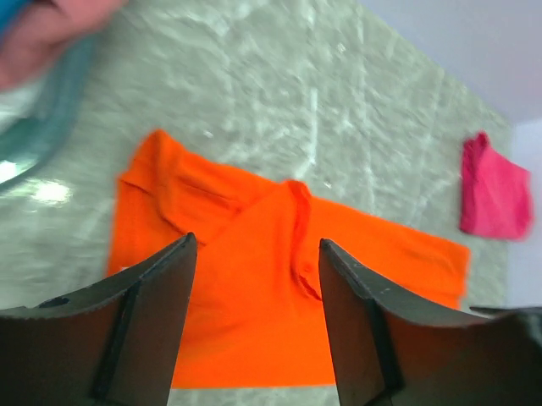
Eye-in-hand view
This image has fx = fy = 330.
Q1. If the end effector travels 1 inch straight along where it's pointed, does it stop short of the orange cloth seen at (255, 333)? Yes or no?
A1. yes

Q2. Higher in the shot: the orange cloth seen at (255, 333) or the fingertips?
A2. the fingertips

